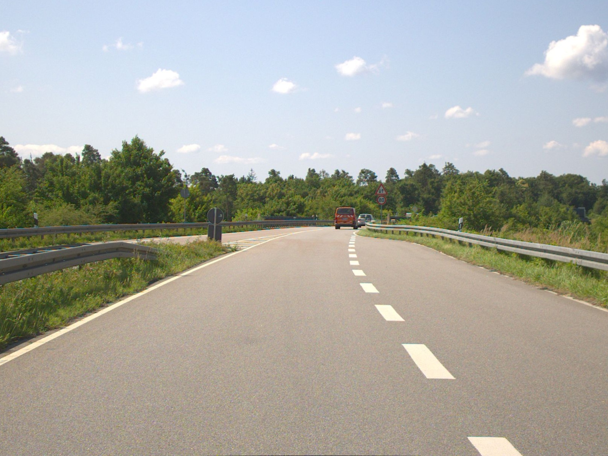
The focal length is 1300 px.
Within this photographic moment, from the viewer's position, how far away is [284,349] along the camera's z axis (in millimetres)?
14024

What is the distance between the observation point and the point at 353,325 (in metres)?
16.9

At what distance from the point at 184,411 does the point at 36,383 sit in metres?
1.98

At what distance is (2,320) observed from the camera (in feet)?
47.3

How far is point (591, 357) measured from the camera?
13.8m

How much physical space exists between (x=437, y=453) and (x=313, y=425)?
1265 millimetres

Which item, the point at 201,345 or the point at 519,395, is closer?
the point at 519,395

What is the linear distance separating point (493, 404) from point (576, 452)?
2007 mm

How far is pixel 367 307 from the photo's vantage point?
1981 cm

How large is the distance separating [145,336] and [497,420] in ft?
21.6

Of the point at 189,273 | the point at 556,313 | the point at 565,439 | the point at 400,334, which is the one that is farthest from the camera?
the point at 189,273

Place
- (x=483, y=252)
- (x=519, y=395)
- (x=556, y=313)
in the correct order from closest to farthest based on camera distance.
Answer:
(x=519, y=395), (x=556, y=313), (x=483, y=252)

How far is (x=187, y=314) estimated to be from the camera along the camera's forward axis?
18418mm

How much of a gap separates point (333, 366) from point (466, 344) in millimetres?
2693

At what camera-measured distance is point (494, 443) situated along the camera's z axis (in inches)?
333

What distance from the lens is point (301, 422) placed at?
944 cm

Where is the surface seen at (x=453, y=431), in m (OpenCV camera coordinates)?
(1.02, 1.38, 8.89)

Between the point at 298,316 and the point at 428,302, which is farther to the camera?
the point at 428,302

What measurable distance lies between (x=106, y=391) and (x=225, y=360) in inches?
95.2

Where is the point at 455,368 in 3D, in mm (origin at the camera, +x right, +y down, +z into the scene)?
(1454, 1334, 12490)

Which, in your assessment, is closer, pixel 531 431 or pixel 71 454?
pixel 71 454

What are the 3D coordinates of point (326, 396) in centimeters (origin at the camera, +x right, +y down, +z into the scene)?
(18, 136, 1059)

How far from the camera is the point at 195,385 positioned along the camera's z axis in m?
11.2
